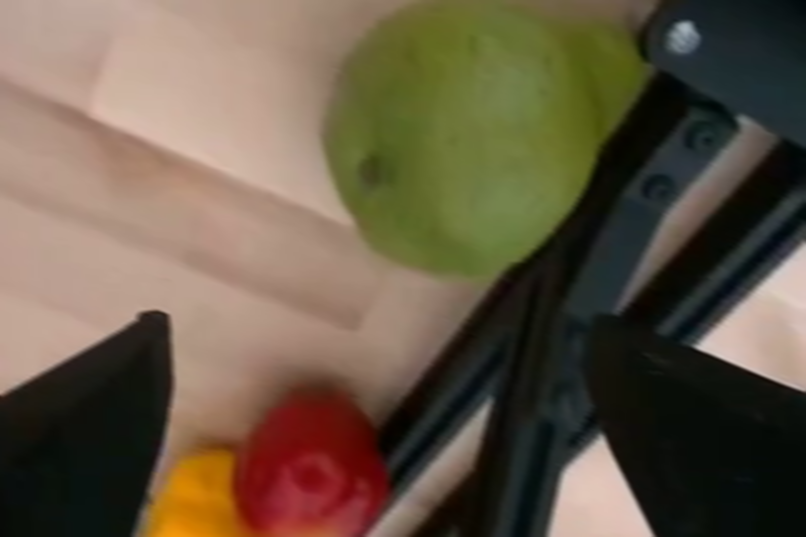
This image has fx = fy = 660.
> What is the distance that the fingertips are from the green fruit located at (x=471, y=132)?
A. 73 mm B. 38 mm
A
